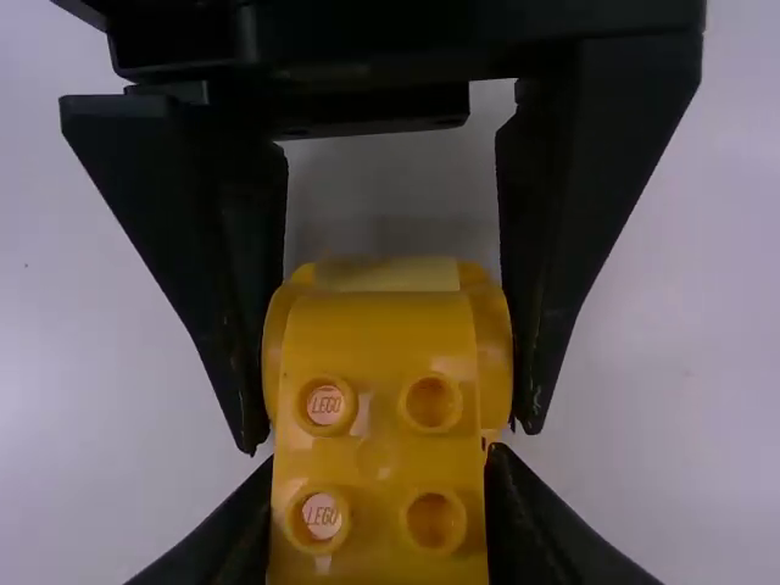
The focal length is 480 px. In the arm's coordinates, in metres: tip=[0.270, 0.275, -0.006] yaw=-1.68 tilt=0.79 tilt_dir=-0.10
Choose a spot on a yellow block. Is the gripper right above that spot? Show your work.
Yellow block: at (388, 356)
Going straight down, the gripper lands at: (395, 473)
Offset right in the image ≈ -0.001 m
Offset up in the image ≈ 0.019 m
Image right, in the arm's axes = (cos(yaw), sin(yaw)) = (cos(-1.68), sin(-1.68)) = (-0.109, -0.994)
Image up, in the arm's axes = (-sin(yaw), cos(yaw)) = (0.994, -0.109)
Move = offset right × image right + offset up × image up = -0.001 × (-0.109, -0.994) + 0.019 × (0.994, -0.109) = (0.019, -0.001) m
Goal = tip + move = (0.270, 0.275) + (0.019, -0.001) = (0.289, 0.274) m
Length of the move = √(0.019² + (-0.001)²) = 0.019 m
Lined up (within 0.02 m)? 0.019 < 0.02, so yes
